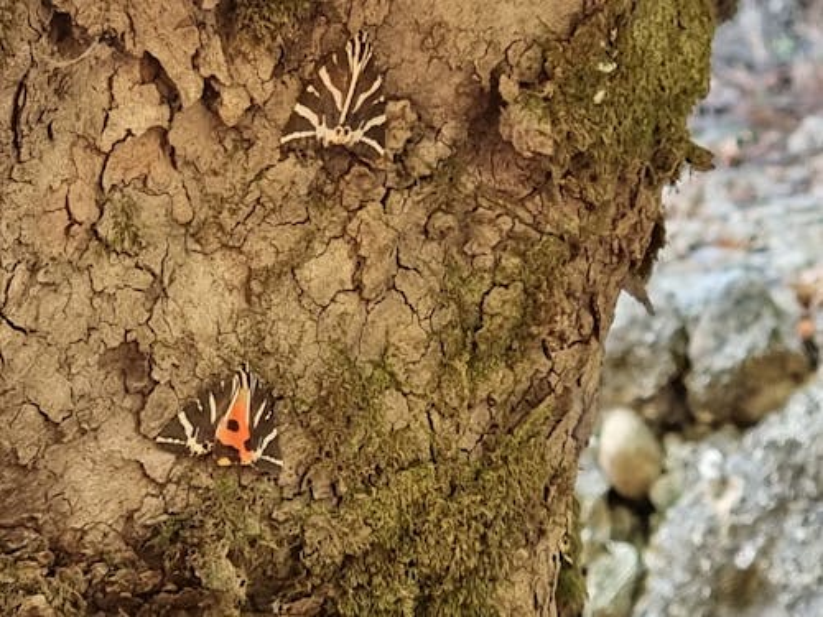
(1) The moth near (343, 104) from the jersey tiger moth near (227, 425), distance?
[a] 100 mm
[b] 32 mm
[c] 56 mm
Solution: [a] 100 mm
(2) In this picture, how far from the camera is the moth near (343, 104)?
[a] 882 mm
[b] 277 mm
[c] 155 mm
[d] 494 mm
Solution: [d] 494 mm
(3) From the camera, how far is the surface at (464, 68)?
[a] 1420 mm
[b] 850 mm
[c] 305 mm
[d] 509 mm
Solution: [d] 509 mm
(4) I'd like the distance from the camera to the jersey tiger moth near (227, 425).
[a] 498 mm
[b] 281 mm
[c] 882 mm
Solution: [a] 498 mm
